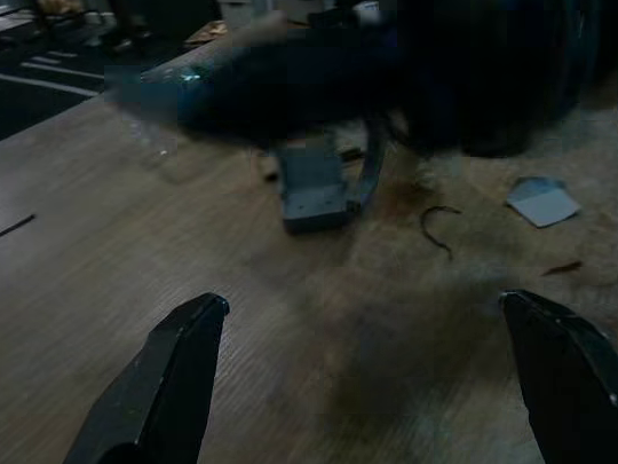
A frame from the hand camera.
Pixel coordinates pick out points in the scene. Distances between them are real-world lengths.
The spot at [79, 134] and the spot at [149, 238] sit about 0.213 m from each other.
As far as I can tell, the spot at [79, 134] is 0.470 m from the camera.
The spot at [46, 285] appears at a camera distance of 0.296 m.
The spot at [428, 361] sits 0.221 m from the camera.
